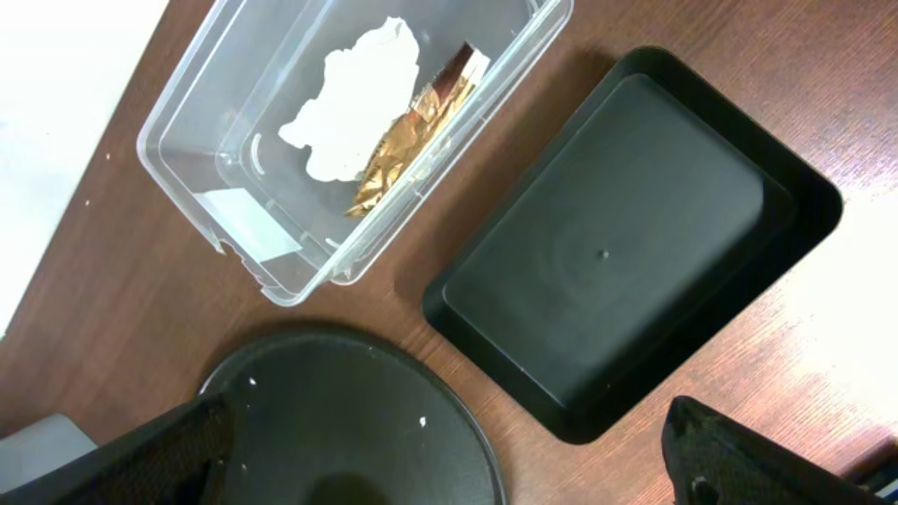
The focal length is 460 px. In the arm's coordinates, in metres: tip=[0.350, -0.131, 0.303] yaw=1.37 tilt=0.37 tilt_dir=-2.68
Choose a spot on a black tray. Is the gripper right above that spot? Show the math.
Black tray: pixel (665, 211)
Spot straight below the gripper: (532, 244)
Gap right in the image ≈ 0.105 m
Gap up in the image ≈ 0.030 m
Image right, in the arm's axes = (cos(yaw), sin(yaw)) = (cos(1.37), sin(1.37)) = (0.199, 0.980)
Image up, in the arm's axes = (-sin(yaw), cos(yaw)) = (-0.980, 0.199)
Move = gap right × image right + gap up × image up = 0.105 × (0.199, 0.980) + 0.030 × (-0.980, 0.199) = (-0.009, 0.109) m
Goal = tip + move = (0.350, -0.131) + (-0.009, 0.109) = (0.341, -0.022) m
Length of the move = √((-0.009)² + 0.109²) = 0.109 m
Lined up (within 0.02 m)? 0.109 ≥ 0.02, so no
